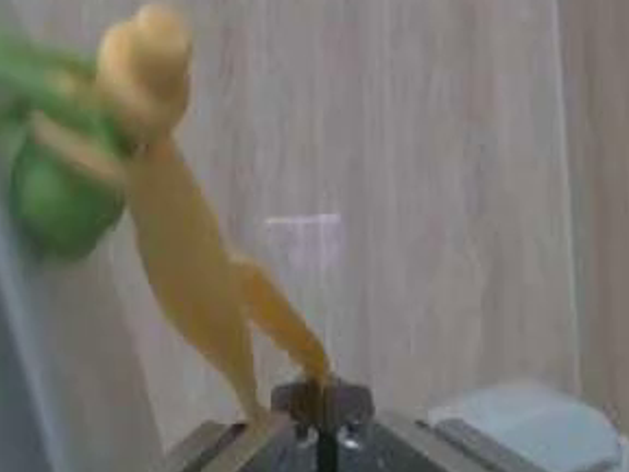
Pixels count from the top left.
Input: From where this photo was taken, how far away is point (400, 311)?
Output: 61.8 cm
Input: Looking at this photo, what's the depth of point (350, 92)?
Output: 62.3 cm
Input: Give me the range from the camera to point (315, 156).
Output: 61.9 cm
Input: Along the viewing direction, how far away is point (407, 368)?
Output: 61.4 cm
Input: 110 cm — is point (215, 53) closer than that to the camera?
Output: yes
